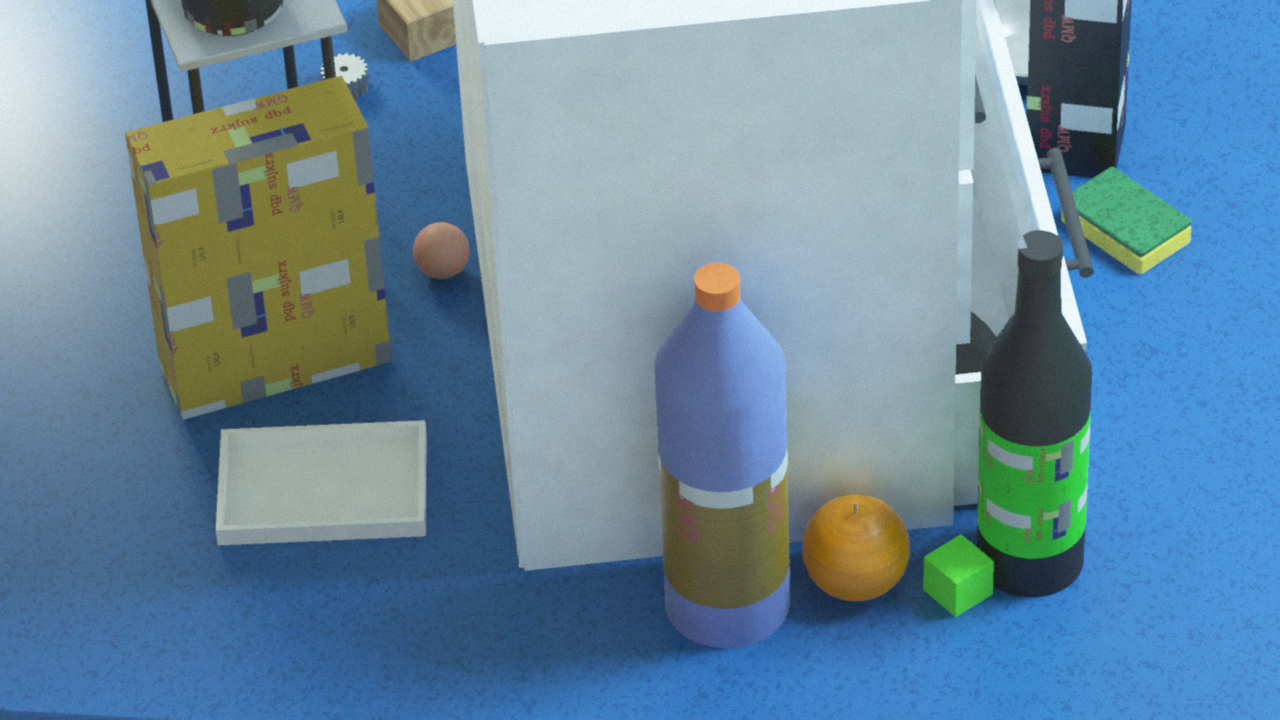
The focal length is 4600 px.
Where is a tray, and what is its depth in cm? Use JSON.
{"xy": [322, 483], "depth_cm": 334.1}
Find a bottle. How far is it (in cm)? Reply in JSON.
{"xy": [1034, 434], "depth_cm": 312.7}
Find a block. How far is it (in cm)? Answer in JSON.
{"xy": [418, 25], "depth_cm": 366.4}
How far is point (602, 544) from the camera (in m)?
3.265
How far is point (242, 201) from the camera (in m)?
3.278
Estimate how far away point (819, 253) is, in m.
3.096
